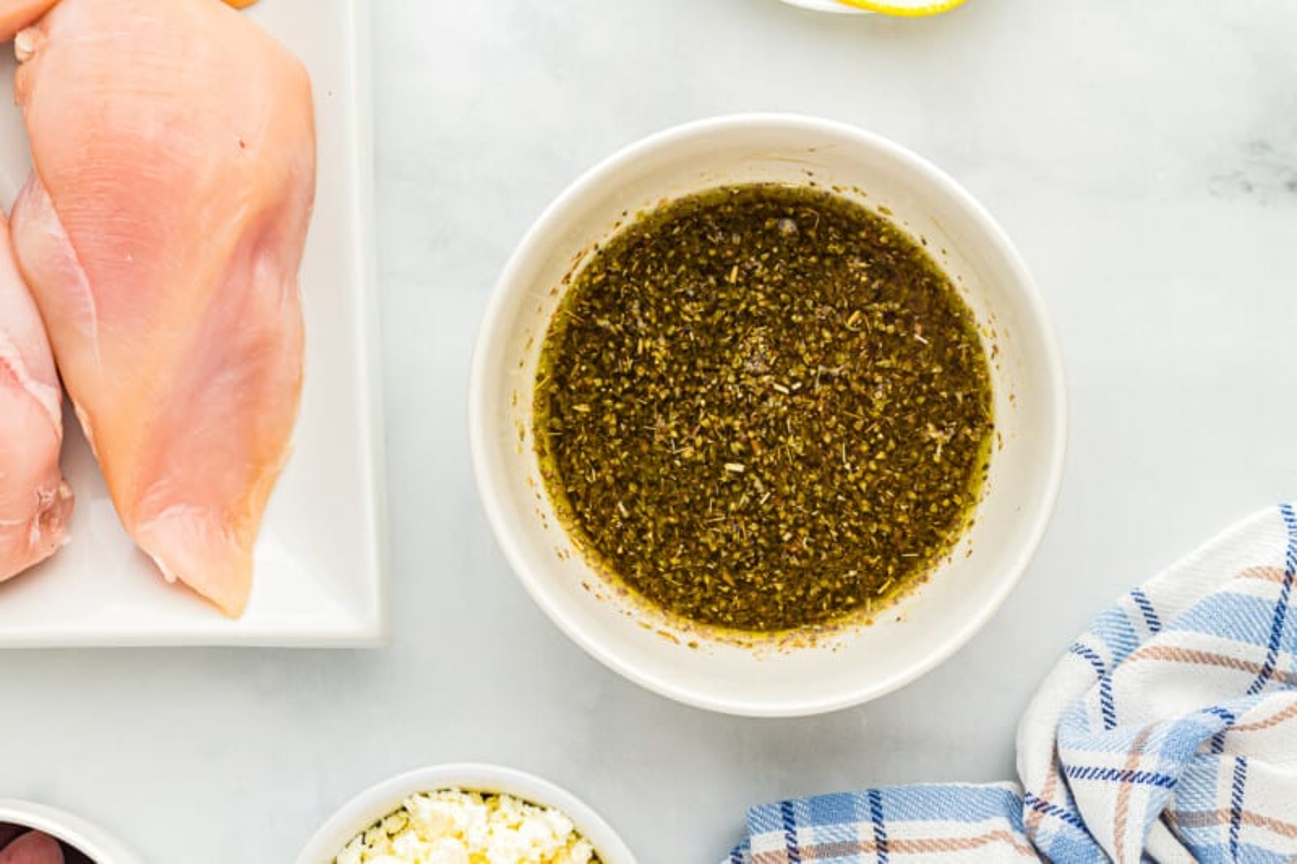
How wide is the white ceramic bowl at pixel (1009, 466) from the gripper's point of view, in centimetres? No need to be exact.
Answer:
16 centimetres, roughly.
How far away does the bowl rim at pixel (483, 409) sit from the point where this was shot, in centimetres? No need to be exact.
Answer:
About 55 centimetres from the camera.
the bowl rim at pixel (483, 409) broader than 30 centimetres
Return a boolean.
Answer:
False
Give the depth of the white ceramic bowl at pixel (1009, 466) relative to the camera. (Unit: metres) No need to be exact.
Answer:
About 0.57 metres.
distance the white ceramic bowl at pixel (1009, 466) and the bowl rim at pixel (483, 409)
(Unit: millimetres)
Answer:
~149 millimetres
